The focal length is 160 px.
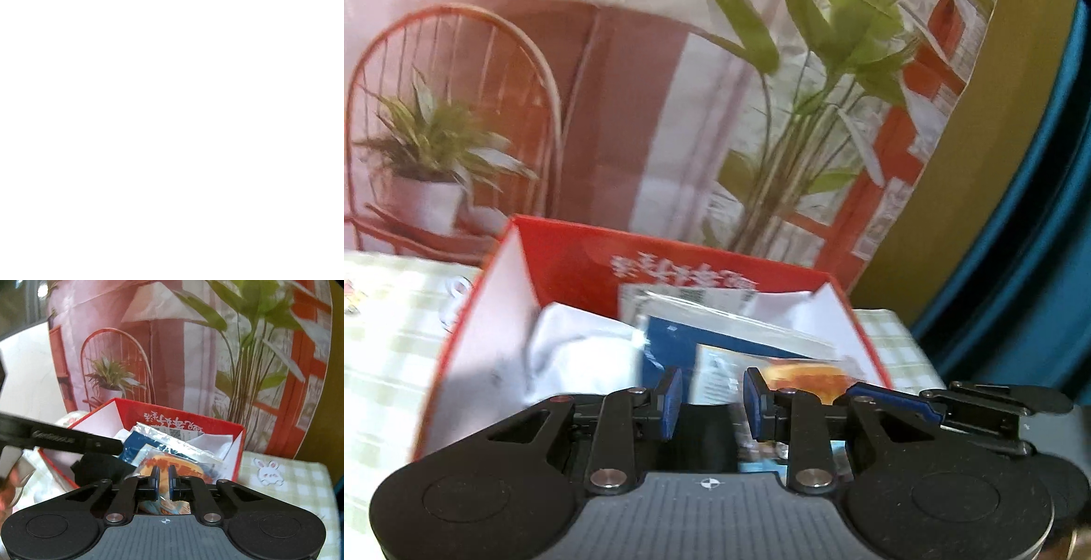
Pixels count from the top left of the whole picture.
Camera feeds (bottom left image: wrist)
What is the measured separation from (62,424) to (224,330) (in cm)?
61.9

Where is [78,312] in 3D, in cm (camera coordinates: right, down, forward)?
(-39.2, -47.1, 52.1)

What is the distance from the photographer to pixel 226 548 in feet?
0.13

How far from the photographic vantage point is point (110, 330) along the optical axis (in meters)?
0.50

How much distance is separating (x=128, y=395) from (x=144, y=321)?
0.28m

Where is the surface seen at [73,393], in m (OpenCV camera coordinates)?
(-0.538, -0.151, 0.798)

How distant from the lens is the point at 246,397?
0.41 meters

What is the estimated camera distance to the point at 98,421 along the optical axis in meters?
0.35

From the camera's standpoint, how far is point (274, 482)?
30.6 centimetres

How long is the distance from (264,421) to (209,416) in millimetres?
164

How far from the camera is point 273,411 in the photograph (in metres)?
0.38

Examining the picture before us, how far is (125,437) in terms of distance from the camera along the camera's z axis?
1.055 feet

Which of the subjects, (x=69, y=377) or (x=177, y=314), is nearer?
(x=177, y=314)

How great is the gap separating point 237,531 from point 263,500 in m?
0.03

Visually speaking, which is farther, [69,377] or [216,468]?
[69,377]

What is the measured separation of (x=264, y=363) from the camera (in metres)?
0.34

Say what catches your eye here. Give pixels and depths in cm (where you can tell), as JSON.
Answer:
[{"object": "red box", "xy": [237, 452], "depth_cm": 22.6}, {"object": "wrapped bread packet", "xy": [179, 460]}]

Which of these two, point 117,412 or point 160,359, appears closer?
point 117,412
